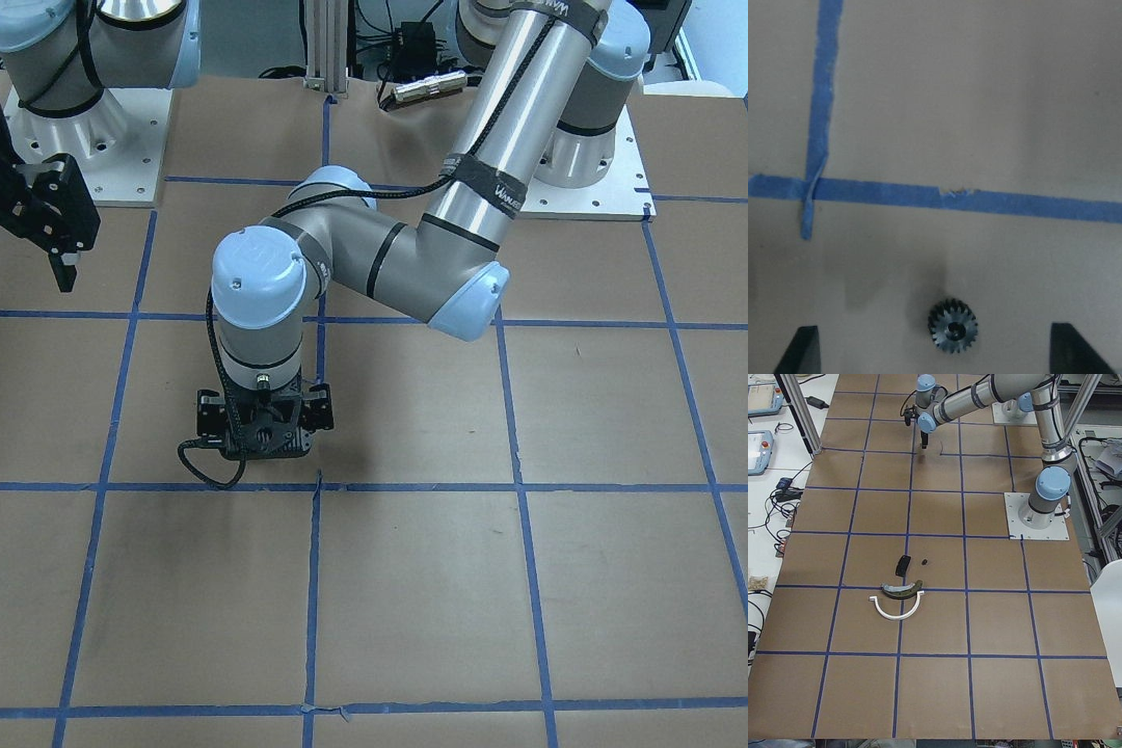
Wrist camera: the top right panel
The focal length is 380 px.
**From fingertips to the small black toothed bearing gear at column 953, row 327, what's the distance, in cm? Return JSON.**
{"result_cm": 1.1}

